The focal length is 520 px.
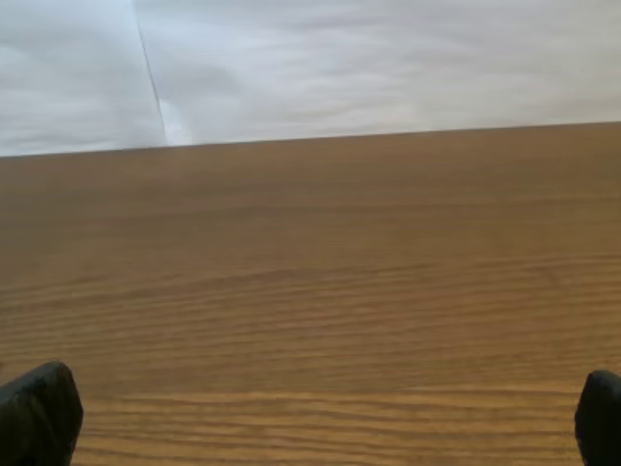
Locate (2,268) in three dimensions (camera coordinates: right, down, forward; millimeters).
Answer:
(-265, 31, 454)

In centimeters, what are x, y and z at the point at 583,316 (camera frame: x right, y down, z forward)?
(18.3, 5.6, 34.0)

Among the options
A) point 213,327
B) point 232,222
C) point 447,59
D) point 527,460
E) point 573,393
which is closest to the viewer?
point 527,460

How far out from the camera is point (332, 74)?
589mm

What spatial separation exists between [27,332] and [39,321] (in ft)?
0.039

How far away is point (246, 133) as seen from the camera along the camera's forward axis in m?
0.636

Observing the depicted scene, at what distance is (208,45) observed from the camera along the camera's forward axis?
58.2cm

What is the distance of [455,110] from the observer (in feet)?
1.974

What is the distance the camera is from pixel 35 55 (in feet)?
1.974

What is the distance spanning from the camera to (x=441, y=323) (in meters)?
0.349

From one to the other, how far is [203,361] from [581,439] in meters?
0.278

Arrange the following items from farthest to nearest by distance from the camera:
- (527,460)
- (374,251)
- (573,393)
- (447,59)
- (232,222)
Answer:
(447,59) → (232,222) → (374,251) → (573,393) → (527,460)

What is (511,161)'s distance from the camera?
1.755 ft

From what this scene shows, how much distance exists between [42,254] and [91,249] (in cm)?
4.4

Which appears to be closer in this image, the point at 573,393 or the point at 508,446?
the point at 508,446

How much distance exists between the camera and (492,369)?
12.24 inches

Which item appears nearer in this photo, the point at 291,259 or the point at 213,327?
the point at 213,327

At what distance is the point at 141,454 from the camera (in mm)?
286

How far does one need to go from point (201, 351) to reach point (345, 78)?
36.8cm

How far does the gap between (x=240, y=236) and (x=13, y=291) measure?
187 mm

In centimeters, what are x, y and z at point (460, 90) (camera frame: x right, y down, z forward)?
(17.1, -16.2, 58.7)

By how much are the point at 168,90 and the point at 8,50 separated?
183 mm

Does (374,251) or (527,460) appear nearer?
(527,460)
